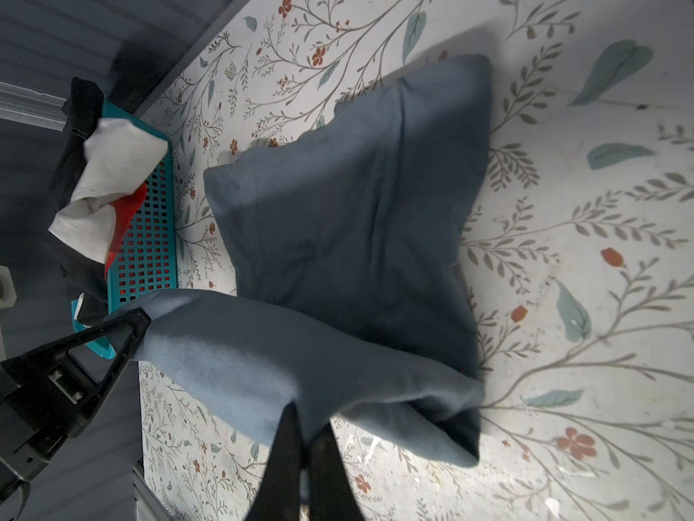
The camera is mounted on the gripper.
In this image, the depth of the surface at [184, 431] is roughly 0.46m.
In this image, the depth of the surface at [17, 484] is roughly 0.18m.
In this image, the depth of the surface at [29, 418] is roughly 0.16m.
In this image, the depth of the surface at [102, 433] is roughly 0.58m.
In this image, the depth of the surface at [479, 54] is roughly 0.20m.
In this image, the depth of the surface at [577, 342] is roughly 0.18m.
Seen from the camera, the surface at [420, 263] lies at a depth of 0.21m.
